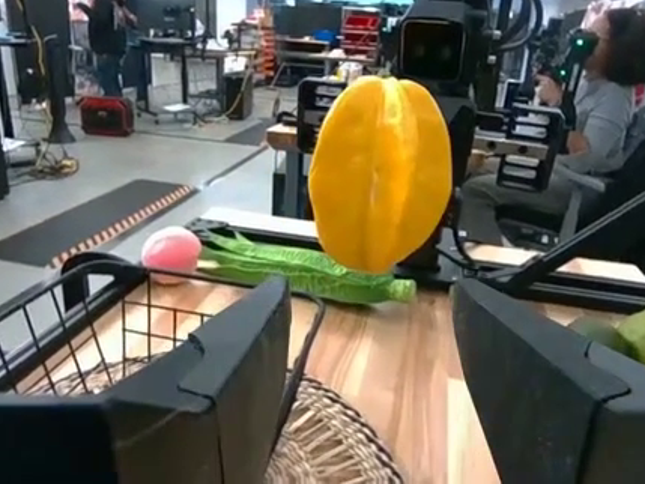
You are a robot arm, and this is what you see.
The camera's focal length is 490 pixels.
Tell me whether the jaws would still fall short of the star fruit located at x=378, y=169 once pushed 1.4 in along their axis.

Yes.

